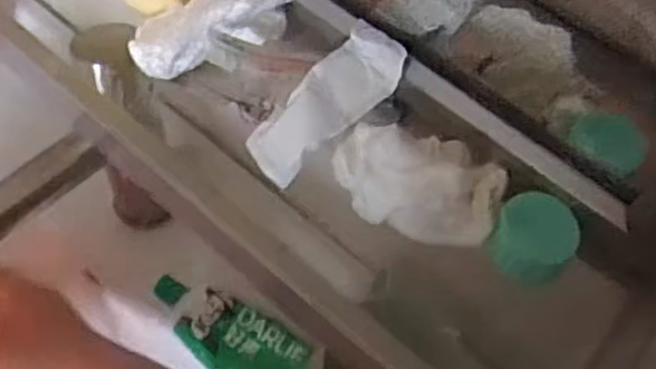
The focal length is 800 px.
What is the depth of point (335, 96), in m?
0.330
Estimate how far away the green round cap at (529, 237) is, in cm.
31.1
